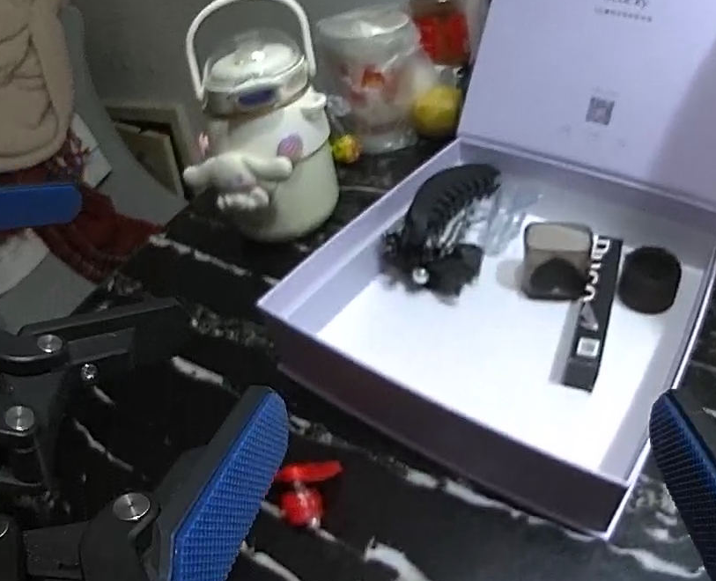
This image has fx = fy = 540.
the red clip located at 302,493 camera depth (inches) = 10.1
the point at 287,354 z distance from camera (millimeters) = 327
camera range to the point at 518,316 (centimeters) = 34.2
